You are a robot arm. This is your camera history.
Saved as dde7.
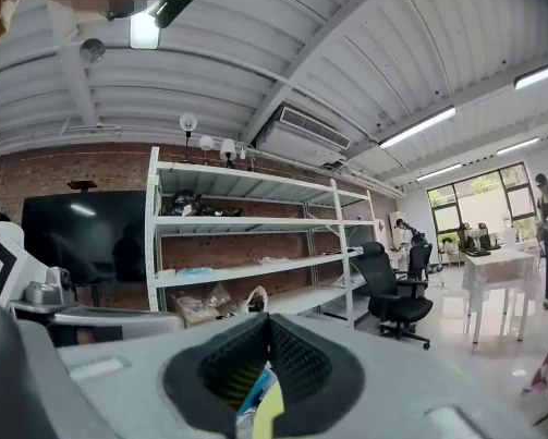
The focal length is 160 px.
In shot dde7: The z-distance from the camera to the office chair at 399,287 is 1.7 meters.
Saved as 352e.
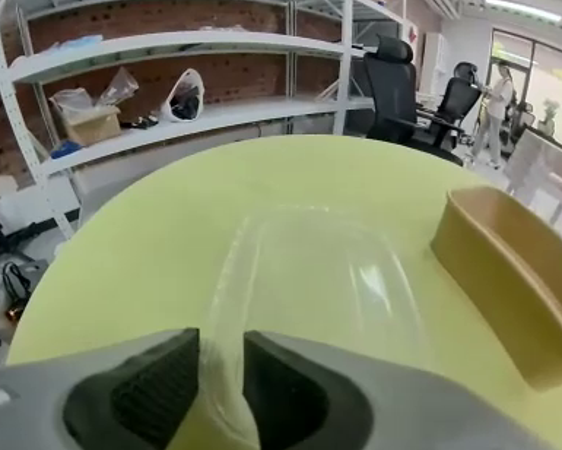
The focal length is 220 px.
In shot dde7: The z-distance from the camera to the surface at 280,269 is 1.4 meters.
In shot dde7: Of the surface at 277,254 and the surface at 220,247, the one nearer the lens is the surface at 220,247.
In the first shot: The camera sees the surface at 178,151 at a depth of 1.8 meters.
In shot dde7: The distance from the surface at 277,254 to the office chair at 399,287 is 1.7 meters.
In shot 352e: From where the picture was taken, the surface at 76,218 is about 1.3 meters away.
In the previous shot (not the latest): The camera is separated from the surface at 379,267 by 1.7 meters.
